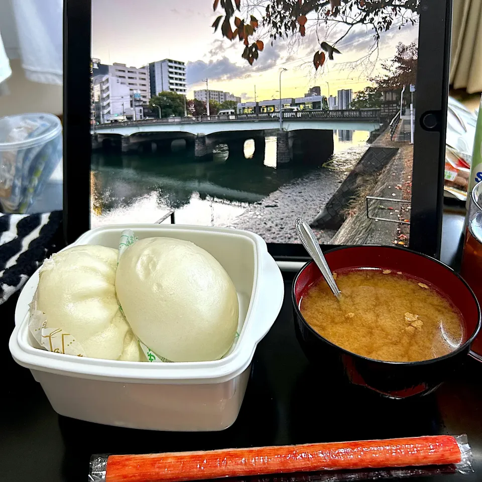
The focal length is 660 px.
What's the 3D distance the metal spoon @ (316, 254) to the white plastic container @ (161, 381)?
15.1 cm

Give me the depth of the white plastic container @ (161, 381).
37.8 cm

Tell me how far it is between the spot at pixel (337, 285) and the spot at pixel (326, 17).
21.5 cm

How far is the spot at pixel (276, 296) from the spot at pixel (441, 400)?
13.0 cm

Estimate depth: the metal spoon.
46.8 cm

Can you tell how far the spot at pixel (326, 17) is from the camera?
52.0 cm

